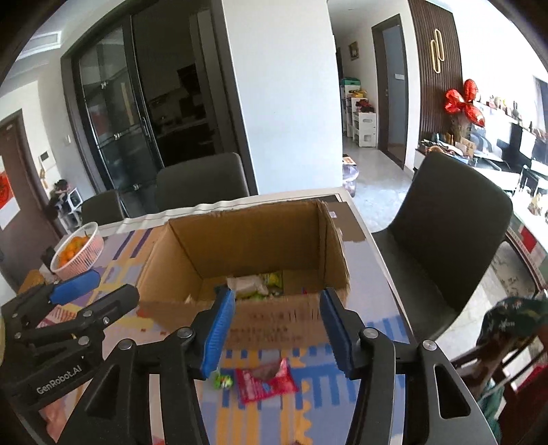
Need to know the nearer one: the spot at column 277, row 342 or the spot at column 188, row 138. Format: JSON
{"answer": "spot at column 277, row 342"}
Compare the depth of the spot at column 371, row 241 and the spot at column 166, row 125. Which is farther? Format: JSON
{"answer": "spot at column 166, row 125"}
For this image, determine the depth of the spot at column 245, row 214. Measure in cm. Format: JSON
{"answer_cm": 28.7}
